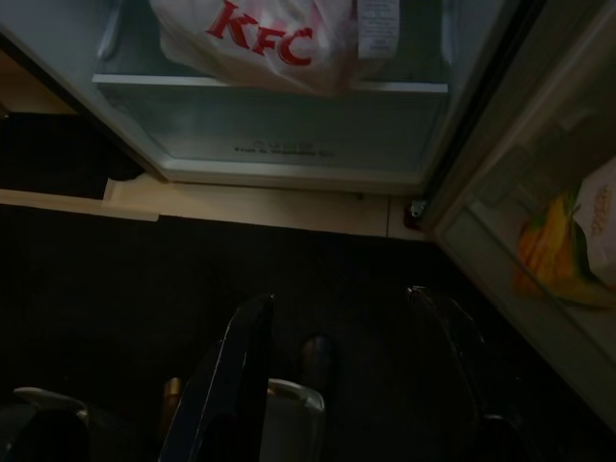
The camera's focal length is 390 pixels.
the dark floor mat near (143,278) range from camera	29 inches
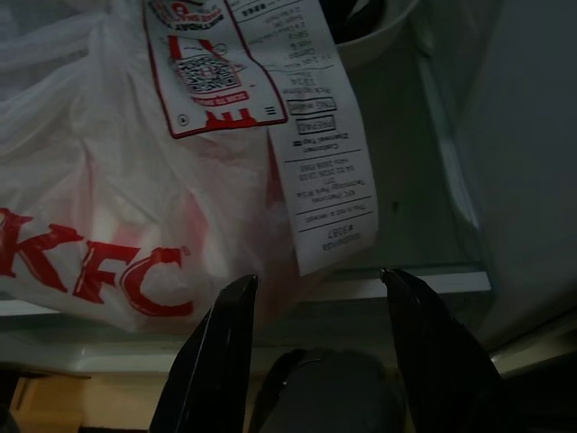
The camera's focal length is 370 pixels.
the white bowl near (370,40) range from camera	11 inches
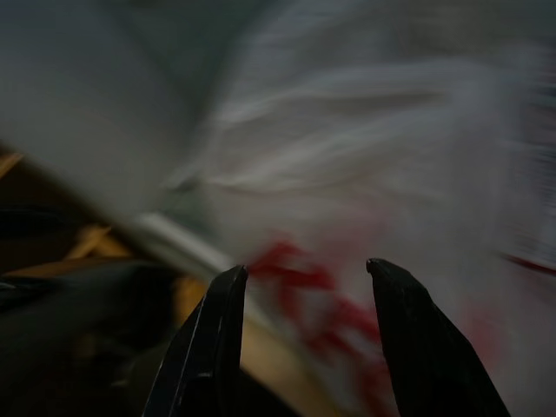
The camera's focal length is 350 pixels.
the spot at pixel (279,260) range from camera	7 inches
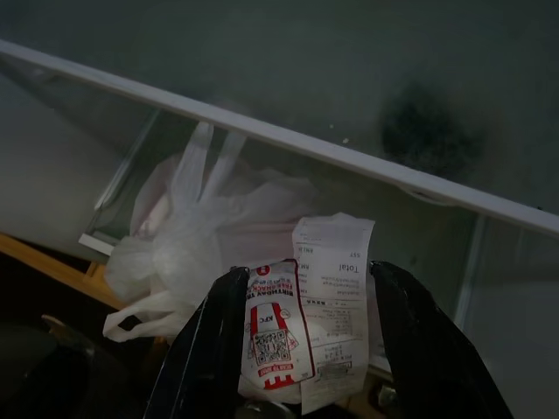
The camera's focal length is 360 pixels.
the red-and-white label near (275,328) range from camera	10 inches
